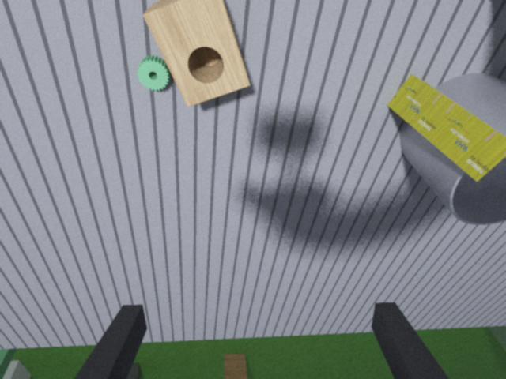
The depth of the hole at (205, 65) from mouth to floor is 4.9cm.
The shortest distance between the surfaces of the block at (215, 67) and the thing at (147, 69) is 1.2cm.
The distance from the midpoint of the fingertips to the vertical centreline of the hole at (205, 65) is 2.1cm.
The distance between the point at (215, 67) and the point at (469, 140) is 25.3cm.
